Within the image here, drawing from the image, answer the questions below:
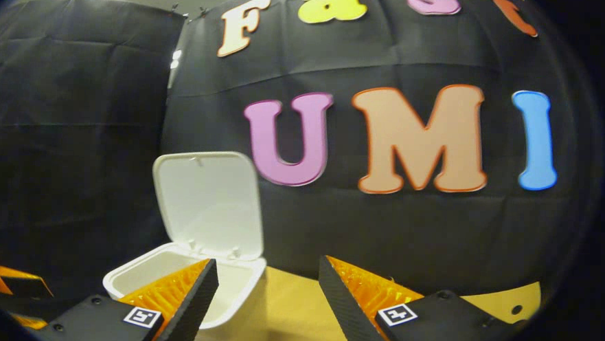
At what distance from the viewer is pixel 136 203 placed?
0.75 metres

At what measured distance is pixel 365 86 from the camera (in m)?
0.55

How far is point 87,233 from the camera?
1.871ft

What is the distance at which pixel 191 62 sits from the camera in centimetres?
74.6

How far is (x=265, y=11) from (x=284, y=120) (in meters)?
0.54

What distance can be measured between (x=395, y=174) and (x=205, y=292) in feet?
1.70

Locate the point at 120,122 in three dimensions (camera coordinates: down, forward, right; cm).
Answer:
(-23.3, 66.1, -70.1)

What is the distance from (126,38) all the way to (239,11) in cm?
51.7

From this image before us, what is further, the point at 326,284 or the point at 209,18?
the point at 209,18

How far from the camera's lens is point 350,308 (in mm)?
93

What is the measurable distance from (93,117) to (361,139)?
98.0 centimetres

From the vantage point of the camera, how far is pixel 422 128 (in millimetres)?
488

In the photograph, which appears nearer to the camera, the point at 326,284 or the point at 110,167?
the point at 326,284

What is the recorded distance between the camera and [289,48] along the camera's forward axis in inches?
25.35

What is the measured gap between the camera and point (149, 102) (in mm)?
751

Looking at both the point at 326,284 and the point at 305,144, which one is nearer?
the point at 326,284

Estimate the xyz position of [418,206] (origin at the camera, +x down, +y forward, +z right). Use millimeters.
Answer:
(94, 505, 293)

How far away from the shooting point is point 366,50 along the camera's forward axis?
1.732ft

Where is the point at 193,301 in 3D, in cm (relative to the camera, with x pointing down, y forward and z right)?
(7.7, 8.7, -5.3)

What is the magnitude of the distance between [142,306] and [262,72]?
2.563 ft

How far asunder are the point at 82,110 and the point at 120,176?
1.248 ft
